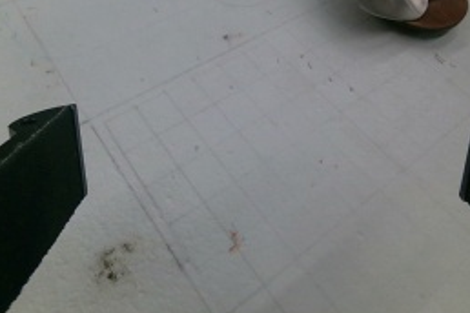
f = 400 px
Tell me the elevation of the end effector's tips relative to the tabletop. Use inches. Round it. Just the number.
4
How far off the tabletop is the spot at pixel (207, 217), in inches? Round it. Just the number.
0
